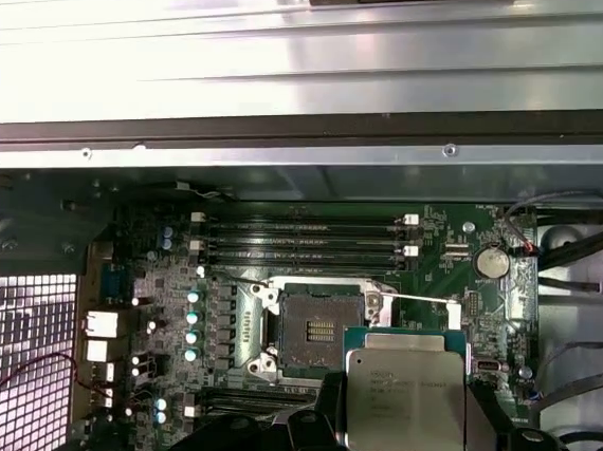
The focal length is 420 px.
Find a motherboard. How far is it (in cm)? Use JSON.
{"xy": [248, 292], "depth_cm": 29.1}
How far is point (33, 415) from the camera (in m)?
0.24
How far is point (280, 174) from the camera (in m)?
0.22
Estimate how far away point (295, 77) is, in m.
0.31
